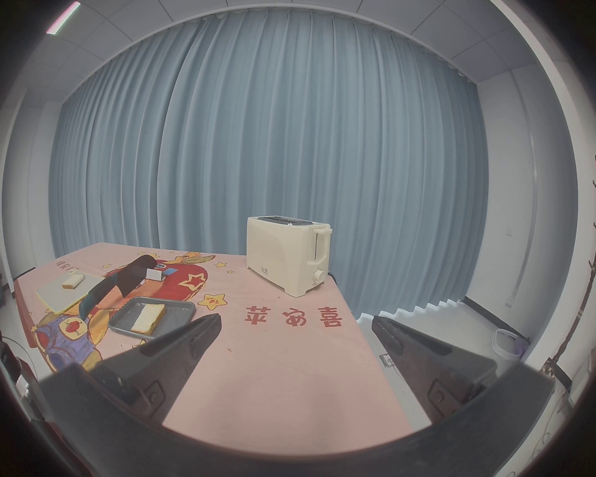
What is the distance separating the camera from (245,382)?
0.503 feet

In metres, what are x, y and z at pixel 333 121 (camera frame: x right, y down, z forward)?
(0.234, -0.772, 0.902)

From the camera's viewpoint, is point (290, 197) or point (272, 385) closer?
point (272, 385)

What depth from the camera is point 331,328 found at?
0.862 ft

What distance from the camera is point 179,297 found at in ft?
0.967

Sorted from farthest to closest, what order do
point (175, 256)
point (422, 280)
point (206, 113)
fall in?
1. point (422, 280)
2. point (206, 113)
3. point (175, 256)

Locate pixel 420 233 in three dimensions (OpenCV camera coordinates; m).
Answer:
(1.006, -0.041, 1.134)

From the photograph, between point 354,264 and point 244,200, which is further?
point 354,264

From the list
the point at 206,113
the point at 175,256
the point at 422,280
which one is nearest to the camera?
the point at 175,256

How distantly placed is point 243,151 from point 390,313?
1784 millimetres

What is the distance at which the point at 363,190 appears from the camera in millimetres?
1039

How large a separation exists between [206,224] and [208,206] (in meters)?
0.129

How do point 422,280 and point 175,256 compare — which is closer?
point 175,256

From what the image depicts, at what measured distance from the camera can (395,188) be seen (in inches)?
40.98

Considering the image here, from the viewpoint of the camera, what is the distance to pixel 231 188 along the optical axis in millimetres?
970

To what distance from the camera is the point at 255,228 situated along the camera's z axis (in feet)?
1.372

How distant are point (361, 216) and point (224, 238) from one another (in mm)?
959

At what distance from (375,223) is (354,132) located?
0.646 metres

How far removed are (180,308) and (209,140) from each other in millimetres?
1064

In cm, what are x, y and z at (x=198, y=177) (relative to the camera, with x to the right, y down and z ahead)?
(-69.0, -42.5, 96.8)

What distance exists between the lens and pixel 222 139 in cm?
89.1

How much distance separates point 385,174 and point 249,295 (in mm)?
1129

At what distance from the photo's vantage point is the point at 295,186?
997 millimetres
